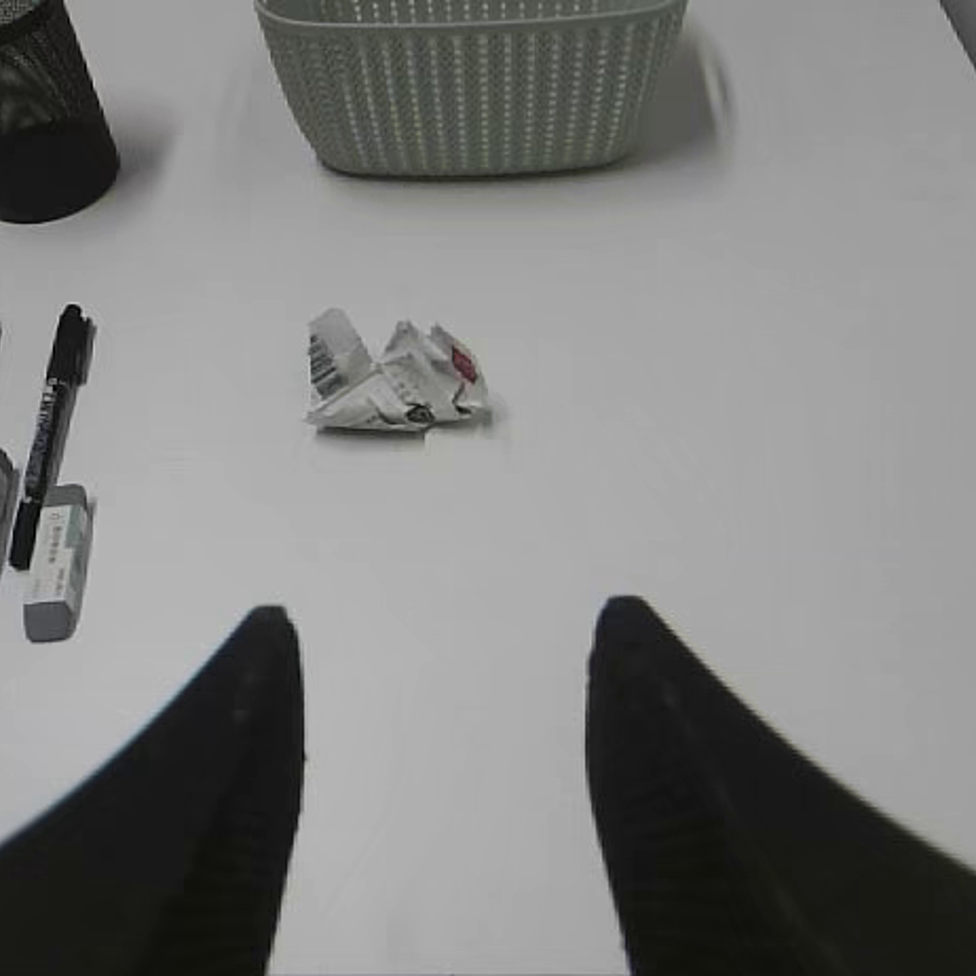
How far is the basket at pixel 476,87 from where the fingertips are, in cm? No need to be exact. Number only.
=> 39
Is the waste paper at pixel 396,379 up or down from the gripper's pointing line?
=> down
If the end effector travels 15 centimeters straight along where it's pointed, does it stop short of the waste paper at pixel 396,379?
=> Yes
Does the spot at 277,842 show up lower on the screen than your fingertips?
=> Yes
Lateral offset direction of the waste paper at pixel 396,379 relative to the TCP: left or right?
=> left
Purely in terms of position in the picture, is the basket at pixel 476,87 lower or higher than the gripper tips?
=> Higher
